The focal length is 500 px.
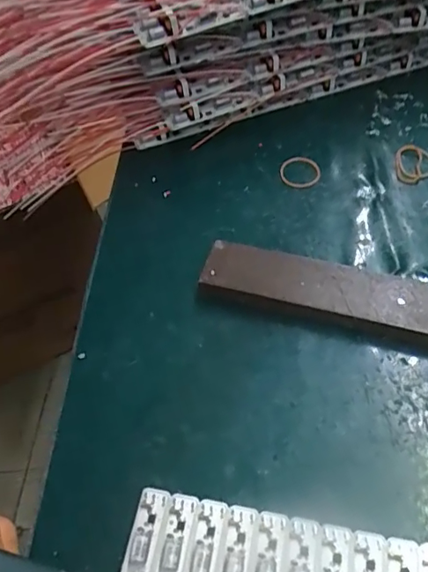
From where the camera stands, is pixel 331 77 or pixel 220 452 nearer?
pixel 220 452

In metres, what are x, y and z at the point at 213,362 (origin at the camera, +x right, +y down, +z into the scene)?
(0.000, 0.044, 0.292)

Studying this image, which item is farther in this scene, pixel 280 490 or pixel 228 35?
pixel 228 35

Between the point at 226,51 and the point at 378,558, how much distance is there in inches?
12.79

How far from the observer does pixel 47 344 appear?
100.9 cm

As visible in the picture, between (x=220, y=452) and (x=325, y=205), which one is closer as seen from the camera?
(x=220, y=452)

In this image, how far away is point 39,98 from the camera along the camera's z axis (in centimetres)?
74.5

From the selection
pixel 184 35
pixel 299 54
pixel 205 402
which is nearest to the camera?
pixel 205 402

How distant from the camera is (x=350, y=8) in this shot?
353mm

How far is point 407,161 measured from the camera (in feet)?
1.175

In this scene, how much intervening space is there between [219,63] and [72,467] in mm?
286

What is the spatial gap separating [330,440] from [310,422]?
0.52 inches

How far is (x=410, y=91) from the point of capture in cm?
40.2

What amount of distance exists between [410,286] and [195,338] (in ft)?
0.425

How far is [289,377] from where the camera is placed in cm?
28.1

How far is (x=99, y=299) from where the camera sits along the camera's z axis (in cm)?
32.4

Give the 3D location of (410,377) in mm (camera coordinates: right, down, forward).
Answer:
(108, 50, 273)

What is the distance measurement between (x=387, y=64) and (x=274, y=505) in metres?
0.355

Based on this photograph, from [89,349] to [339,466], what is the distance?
156mm

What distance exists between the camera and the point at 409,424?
260 millimetres

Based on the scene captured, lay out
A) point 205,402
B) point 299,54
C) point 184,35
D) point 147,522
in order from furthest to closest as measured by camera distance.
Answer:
point 299,54
point 184,35
point 205,402
point 147,522

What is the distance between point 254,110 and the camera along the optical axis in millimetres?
392

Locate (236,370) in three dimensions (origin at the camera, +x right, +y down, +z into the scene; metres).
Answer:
(0.013, 0.048, 0.287)
